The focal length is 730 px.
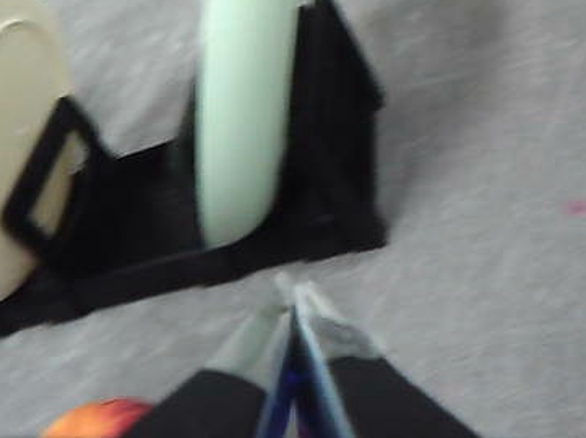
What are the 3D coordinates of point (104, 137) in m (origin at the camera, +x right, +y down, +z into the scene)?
(-0.142, -0.062, 0.547)

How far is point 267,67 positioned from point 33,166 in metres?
0.192

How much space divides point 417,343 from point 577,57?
0.175 m

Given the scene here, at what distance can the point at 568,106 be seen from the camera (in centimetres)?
34.8

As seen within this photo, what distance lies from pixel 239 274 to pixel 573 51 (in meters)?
0.207

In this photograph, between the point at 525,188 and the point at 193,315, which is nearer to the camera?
the point at 525,188

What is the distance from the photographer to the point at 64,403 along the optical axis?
0.375 m

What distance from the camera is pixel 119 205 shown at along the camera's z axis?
46.6 cm

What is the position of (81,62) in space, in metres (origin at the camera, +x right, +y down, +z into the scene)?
(-0.193, -0.143, 0.661)

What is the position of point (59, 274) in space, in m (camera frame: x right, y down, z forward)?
(-0.127, 0.030, 0.402)

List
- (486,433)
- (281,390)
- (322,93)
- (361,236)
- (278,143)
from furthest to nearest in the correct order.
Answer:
(361,236) → (322,93) → (278,143) → (486,433) → (281,390)

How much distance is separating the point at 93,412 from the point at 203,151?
0.334ft

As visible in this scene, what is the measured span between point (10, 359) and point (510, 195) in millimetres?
285

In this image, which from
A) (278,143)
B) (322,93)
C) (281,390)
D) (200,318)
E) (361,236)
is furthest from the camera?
(200,318)

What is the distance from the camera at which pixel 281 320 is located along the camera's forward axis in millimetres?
114

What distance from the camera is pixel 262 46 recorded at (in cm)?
25.3

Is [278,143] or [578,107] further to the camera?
[578,107]

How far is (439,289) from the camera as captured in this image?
0.315m

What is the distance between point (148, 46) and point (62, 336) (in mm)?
301

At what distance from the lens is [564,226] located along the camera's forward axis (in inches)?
12.05

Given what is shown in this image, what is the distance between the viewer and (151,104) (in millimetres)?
548

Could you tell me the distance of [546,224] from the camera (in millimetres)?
310
